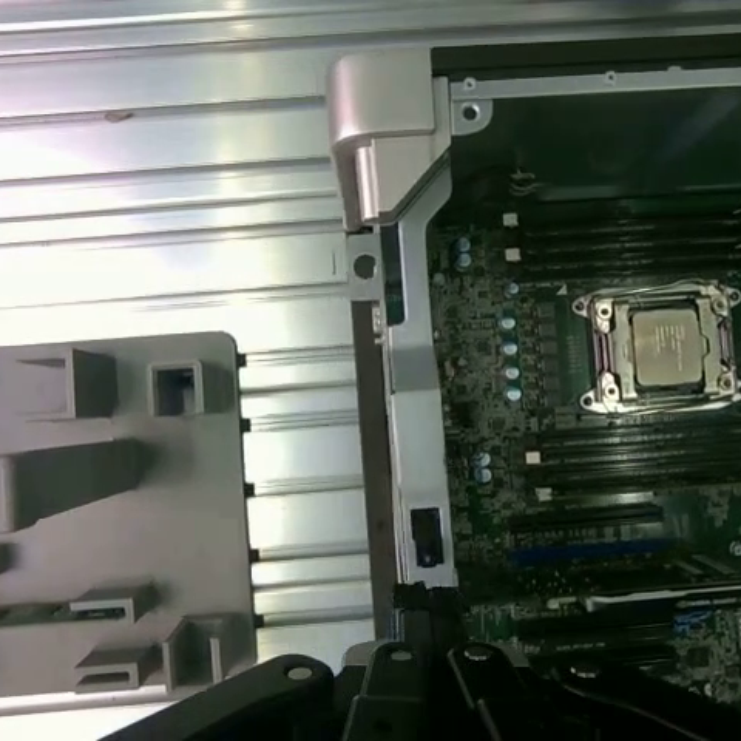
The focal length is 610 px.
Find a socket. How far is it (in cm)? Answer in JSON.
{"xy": [667, 341], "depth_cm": 35.3}
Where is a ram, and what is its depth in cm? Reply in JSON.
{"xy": [8, 613], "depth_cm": 35.1}
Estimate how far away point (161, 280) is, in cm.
37.6
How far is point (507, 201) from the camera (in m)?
0.356
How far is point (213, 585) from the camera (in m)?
0.363
